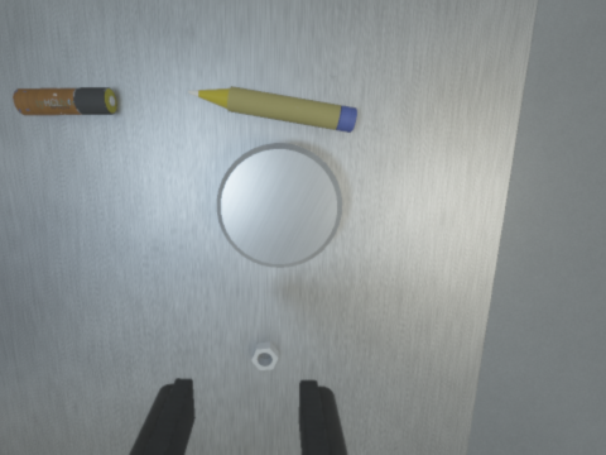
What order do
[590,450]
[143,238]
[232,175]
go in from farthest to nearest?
[590,450]
[143,238]
[232,175]

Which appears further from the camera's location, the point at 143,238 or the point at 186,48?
the point at 143,238

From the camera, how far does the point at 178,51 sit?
22.9cm

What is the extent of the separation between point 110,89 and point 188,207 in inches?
3.90

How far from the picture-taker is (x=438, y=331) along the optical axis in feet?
0.933

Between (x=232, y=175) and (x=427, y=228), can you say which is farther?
(x=427, y=228)

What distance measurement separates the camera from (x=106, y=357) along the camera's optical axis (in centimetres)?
27.6

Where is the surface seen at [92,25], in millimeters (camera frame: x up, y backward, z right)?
(142, -222, -148)

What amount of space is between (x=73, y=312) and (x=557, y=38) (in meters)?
1.223

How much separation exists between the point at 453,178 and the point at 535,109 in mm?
929

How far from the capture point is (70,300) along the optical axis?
26.3cm

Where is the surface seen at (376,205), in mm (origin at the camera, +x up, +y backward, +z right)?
(17, -259, 55)

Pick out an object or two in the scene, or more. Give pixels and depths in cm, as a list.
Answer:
- battery (66, 101): 21.5 cm
- nut (261, 362): 27.7 cm
- marker (282, 108): 22.5 cm
- can (279, 205): 22.0 cm

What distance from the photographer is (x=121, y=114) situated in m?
0.235

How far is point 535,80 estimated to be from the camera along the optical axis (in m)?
0.960

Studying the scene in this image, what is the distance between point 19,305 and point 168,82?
0.225m

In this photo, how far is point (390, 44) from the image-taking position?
0.775 ft

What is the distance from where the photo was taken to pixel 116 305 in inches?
10.49
